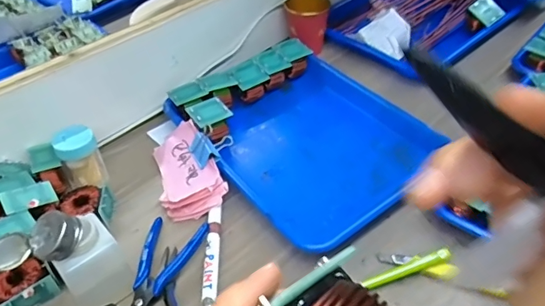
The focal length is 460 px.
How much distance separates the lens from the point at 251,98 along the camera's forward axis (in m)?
0.672

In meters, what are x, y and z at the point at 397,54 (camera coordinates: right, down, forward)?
(0.199, -0.156, 0.728)

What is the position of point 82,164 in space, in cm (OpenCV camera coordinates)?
(-22.0, 1.3, 53.2)

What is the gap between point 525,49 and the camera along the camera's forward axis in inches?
28.18

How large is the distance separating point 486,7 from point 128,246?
0.707 meters

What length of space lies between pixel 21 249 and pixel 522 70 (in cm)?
70.2

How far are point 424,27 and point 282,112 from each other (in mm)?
338

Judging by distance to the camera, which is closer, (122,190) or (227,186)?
(227,186)

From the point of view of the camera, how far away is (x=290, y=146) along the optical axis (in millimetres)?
611

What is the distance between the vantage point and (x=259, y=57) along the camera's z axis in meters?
0.680

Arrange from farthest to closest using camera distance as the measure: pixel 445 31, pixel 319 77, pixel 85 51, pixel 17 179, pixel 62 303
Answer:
pixel 445 31, pixel 319 77, pixel 85 51, pixel 17 179, pixel 62 303

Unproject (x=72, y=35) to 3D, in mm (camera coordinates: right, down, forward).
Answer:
(-327, -191, 750)

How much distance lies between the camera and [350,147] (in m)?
0.614

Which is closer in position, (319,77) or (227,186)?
(227,186)

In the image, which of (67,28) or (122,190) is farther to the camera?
(67,28)

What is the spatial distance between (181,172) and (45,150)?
0.516 feet

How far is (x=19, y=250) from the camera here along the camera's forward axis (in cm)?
38.3

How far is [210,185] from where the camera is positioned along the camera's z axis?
1.701ft

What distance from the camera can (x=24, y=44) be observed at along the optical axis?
0.748m

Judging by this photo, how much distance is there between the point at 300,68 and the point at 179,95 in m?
0.199

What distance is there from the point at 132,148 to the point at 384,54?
1.353 feet

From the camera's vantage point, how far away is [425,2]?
85.1 cm

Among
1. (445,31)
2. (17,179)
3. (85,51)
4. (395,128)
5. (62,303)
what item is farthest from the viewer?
(445,31)
